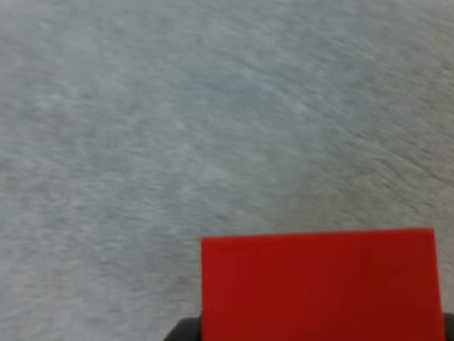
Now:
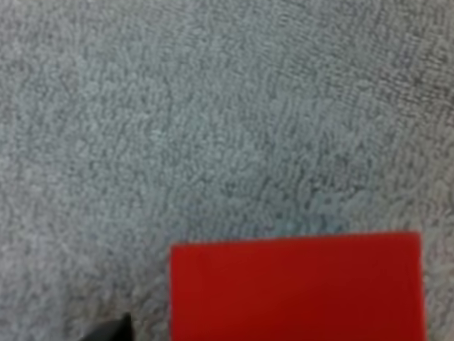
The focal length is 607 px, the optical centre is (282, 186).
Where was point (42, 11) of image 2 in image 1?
[239, 186]
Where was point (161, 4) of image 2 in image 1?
[316, 193]
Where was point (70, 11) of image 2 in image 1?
[257, 188]
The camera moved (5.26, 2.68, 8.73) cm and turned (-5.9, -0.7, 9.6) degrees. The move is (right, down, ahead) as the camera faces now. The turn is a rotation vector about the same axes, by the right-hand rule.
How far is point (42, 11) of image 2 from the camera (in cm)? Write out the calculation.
Match in image 1: (239, 186)
Lens distortion: small
With the camera's turn undone = (239, 186) rotated by (5.9, 0.7, -9.6) degrees = (242, 130)
Shift in x = 242 - 42 = 200 px
Pixels from centre = 242 - 282 = -40 px
Depth = (focal length * move right - pixels from centre * move ahead) / shift = (607 * 5.26 - (-40) * 8.73) / 200 = (3192.82 - (-349.2)) / 200 = 3542.02 / 200 = 17.7 cm
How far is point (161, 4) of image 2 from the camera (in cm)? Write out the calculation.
Match in image 1: (316, 193)
Lens distortion: small
With the camera's turn undone = (316, 193) rotated by (5.9, 0.7, -9.6) degrees = (319, 124)
Shift in x = 319 - 161 = 158 px
Pixels from centre = 319 - 282 = 37 px
Depth = (focal length * move right - pixels from centre * move ahead) / shift = (607 * 5.26 - 37 * 8.73) / 158 = (3192.82 - 323.01) / 158 = 2869.81 / 158 = 18.2 cm
